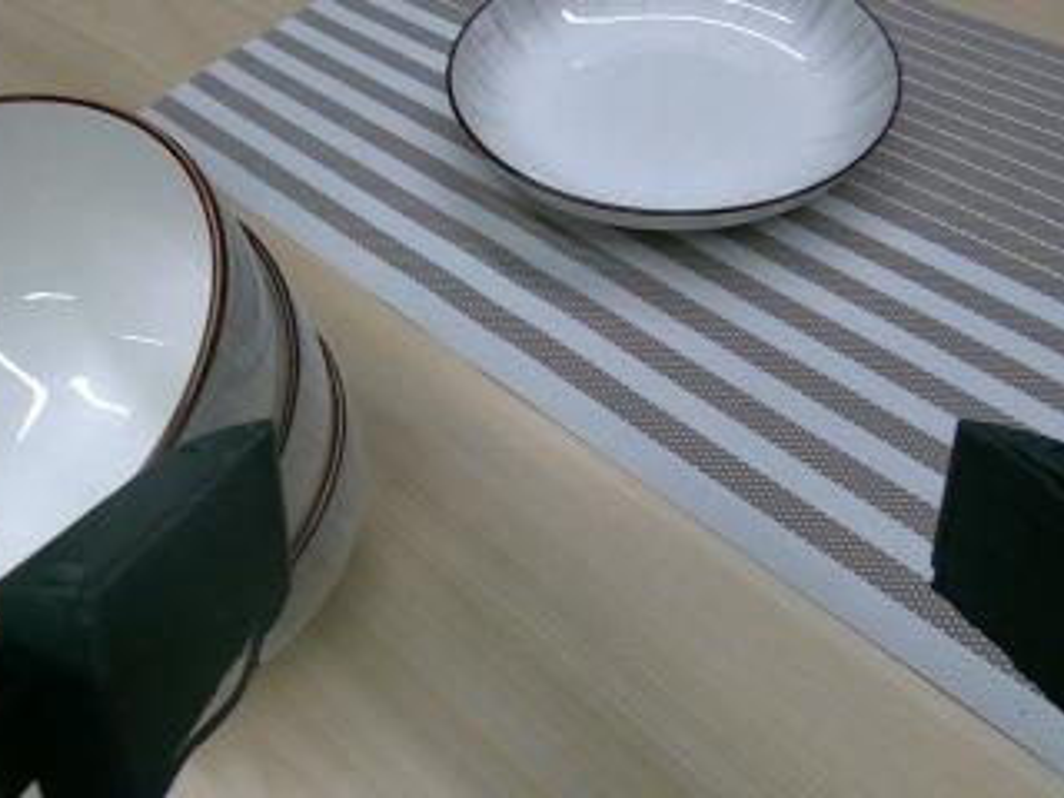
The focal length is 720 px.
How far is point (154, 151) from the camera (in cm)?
13.8
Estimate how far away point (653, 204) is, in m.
0.284
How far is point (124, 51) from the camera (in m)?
0.375
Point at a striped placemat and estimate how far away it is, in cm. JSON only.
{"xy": [1005, 284], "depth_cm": 26.6}
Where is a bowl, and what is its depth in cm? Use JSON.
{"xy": [673, 114], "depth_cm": 31.4}
